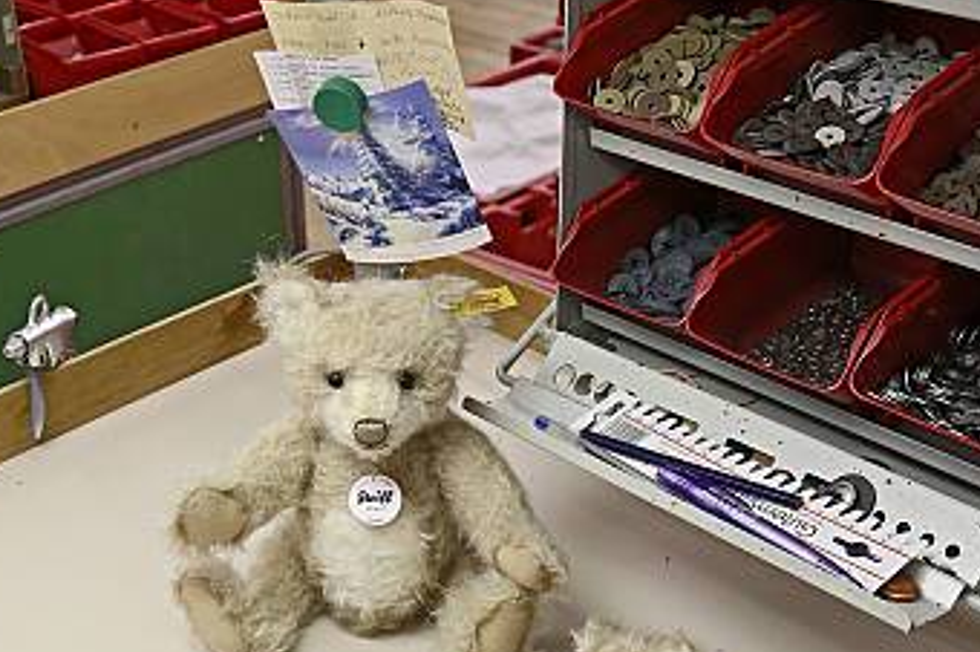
How far away from the viewer does the sitting teddy bear located at (367, 491) sit?
(A) 1.28 m
(B) 1.89 m
(A) 1.28 m
Give me the range from the camera to the point at (606, 532).
(A) 1.43 m
(B) 4.00 m
(C) 6.68 m
(D) 2.39 m
(A) 1.43 m
Compute the depth of the pinned paper located at (387, 180) in camera coordinates.
(A) 1.35 m
(B) 2.14 m
(C) 0.85 m
(A) 1.35 m
Next, the distance between the red plastic bin located at (788, 67) and the sitting teddy bear located at (367, 491).
(A) 0.34 m
(B) 0.68 m
(A) 0.34 m
From the camera, how far is the handwritten note located at (381, 38)?
(A) 1.31 m
(B) 2.84 m
(C) 0.89 m
(D) 1.93 m
(A) 1.31 m
The red plastic bin located at (788, 67) — depth?
(A) 0.70 m
(B) 1.25 m
(C) 0.21 m
(D) 0.39 m
(B) 1.25 m
is the camera less than 0.6 m away from the point at (771, 59)
(A) Yes
(B) No
(B) No
